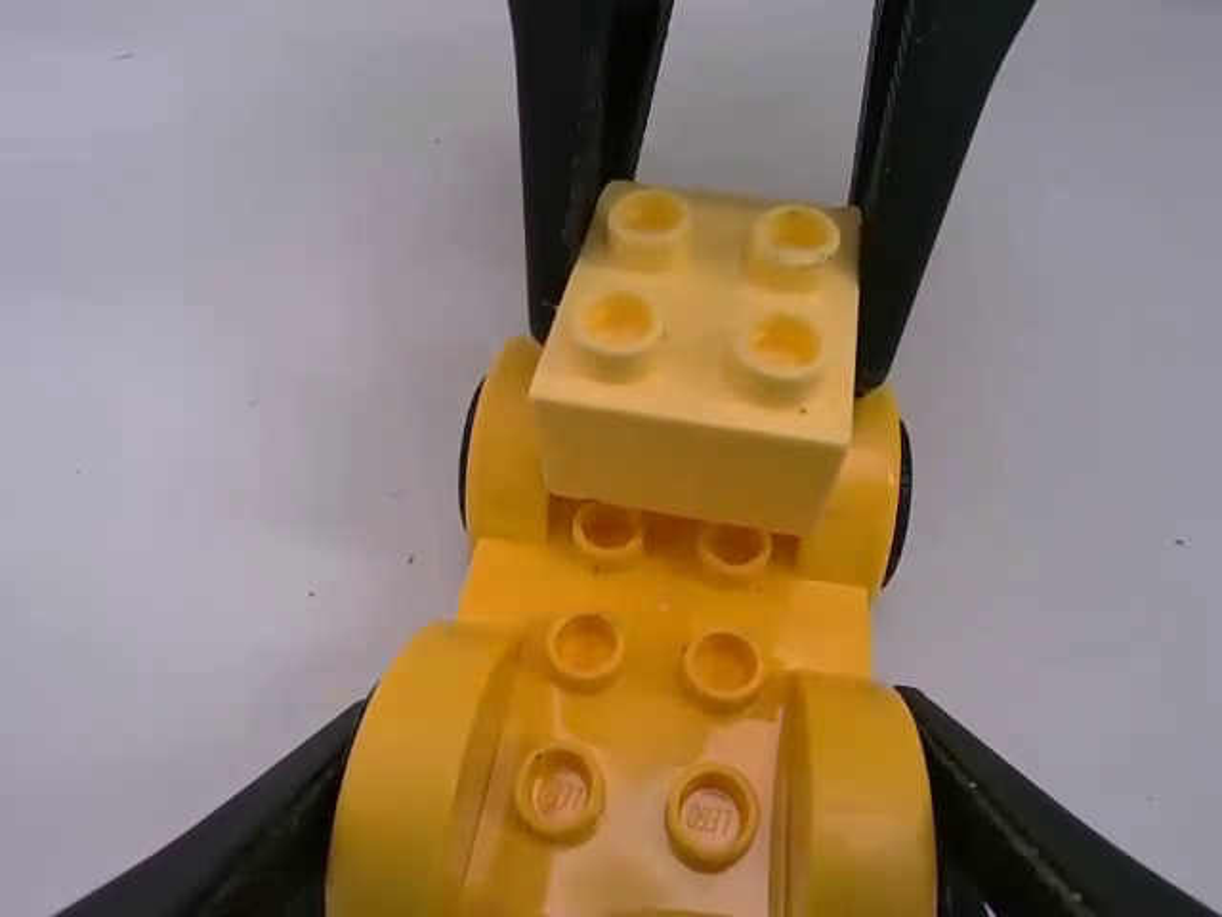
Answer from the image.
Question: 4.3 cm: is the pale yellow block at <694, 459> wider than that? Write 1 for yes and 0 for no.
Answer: 0

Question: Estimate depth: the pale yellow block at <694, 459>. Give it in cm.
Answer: 7.9 cm

